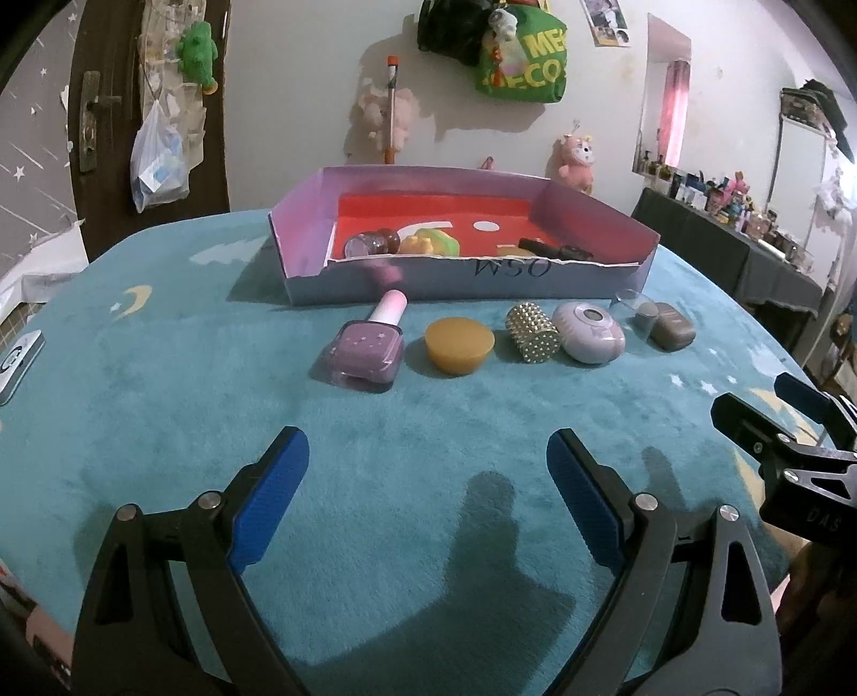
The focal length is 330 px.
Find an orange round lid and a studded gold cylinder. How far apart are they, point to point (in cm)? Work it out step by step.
Orange round lid: at (459, 342), depth ≈ 17.7 cm
Studded gold cylinder: at (532, 333), depth ≈ 18.0 cm
Offset across the image ≈ 4.2 cm
Depth offset = 18.0 - 17.7 = 0.3 cm
Distance = √(offset across the image² + depth offset²) = √(4.2² + 0.3²) = 4.2 cm
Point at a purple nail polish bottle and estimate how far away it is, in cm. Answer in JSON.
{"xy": [369, 348], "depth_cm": 16.3}
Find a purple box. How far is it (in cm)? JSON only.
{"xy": [589, 278], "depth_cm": 24.0}
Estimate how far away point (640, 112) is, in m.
0.972
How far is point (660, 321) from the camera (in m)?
0.212
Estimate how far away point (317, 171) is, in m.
0.329
